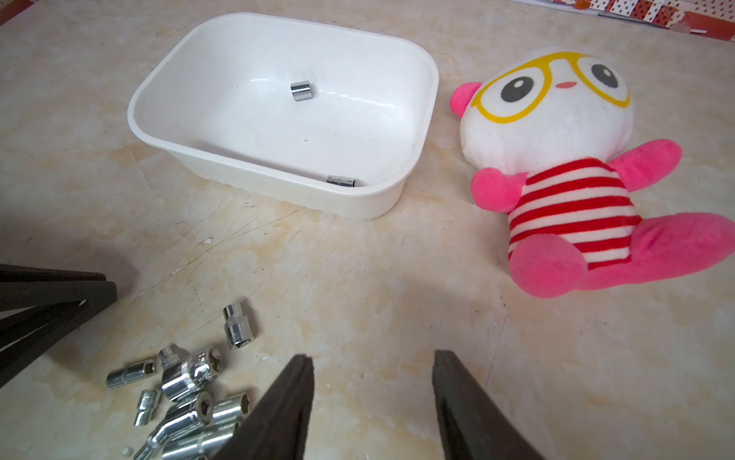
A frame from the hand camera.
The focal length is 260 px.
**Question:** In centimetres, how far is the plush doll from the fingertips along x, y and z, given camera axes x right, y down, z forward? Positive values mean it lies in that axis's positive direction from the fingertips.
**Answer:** 12.5, -12.0, 8.4

